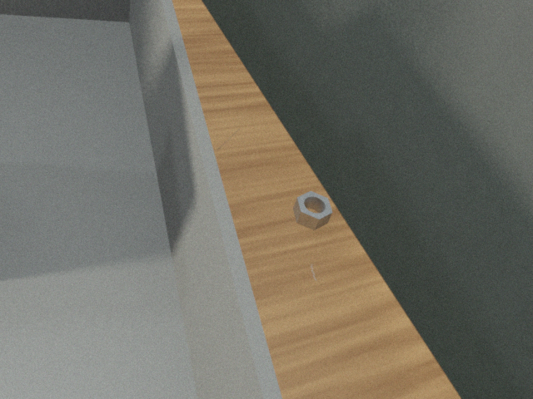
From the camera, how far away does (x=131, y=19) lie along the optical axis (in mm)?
358

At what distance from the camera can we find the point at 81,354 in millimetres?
215

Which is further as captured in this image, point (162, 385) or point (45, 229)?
point (45, 229)

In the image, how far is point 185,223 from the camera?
0.732ft

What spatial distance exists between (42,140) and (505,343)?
1.170 ft

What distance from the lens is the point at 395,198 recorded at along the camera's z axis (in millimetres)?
536

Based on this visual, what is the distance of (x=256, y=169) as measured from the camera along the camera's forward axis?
0.307 meters

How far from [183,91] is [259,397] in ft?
0.387

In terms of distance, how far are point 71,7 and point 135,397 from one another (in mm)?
243

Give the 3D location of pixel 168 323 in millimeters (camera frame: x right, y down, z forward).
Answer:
(-38, 48, 231)

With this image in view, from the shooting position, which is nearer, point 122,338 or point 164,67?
point 122,338

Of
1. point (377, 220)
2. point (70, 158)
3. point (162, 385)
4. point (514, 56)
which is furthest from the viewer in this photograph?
point (377, 220)

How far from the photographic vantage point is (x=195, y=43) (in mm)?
374

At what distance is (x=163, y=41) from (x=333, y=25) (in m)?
0.356

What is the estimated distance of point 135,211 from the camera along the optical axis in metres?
0.266

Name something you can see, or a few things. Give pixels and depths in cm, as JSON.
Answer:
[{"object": "nut", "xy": [315, 204], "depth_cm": 29.4}]

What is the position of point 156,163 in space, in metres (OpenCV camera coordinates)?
(-0.053, -0.017, 0.285)

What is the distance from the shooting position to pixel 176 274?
243mm
